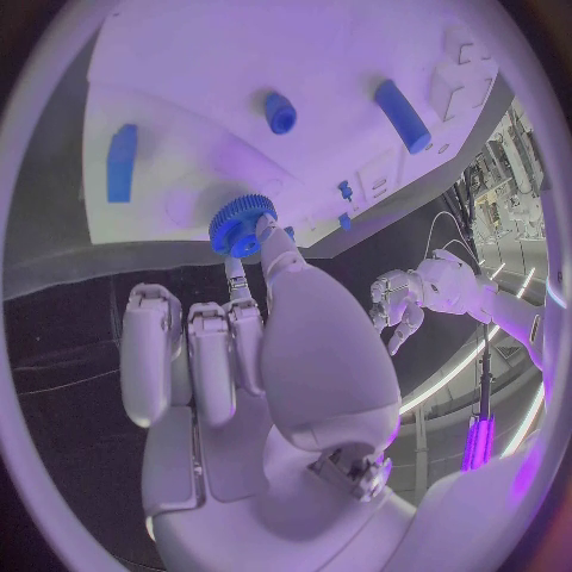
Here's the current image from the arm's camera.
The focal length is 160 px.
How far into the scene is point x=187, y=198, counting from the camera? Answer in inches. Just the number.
4.1
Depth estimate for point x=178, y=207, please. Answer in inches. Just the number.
4.2
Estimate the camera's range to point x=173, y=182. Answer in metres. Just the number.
0.086
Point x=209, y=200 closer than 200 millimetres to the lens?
Yep
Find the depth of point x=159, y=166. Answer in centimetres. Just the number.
6.9
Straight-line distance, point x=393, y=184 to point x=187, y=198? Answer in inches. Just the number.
11.7
